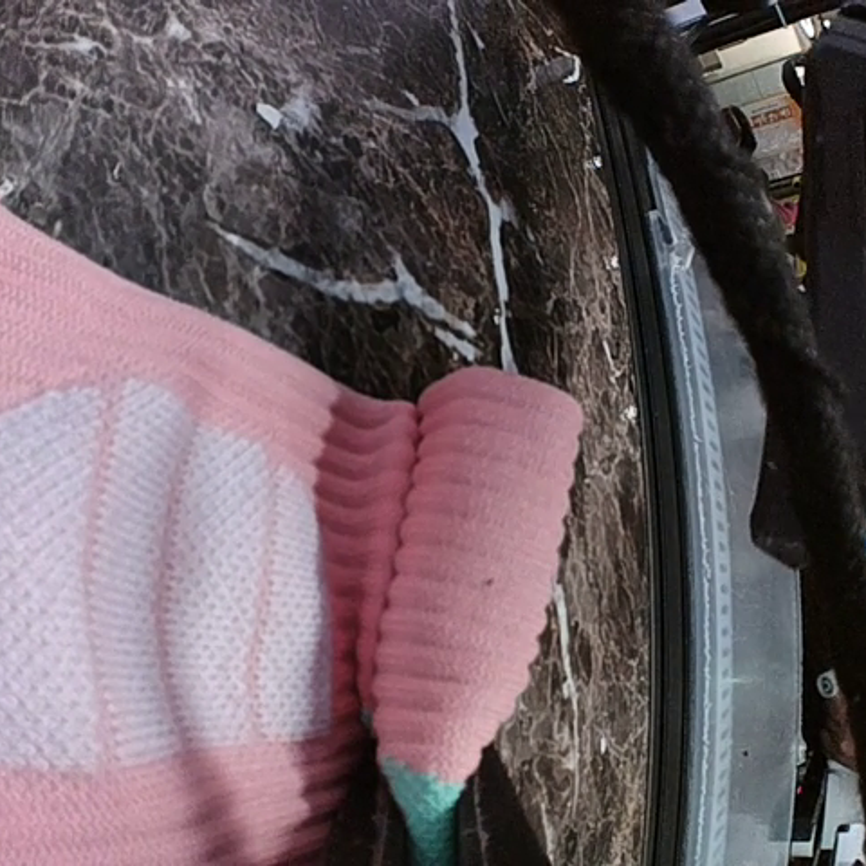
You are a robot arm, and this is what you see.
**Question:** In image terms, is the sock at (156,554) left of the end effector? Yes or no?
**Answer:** yes

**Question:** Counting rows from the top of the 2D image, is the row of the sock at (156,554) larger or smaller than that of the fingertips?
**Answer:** smaller

